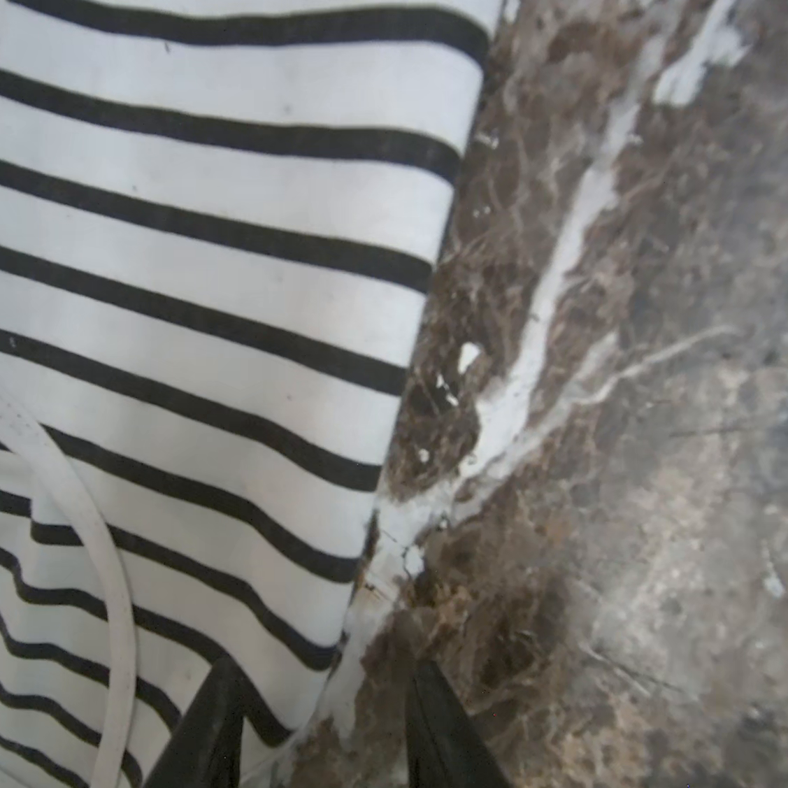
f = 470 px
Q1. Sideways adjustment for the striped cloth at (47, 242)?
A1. left 2.6 in

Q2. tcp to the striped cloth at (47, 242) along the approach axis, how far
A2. approx. 2.3 in

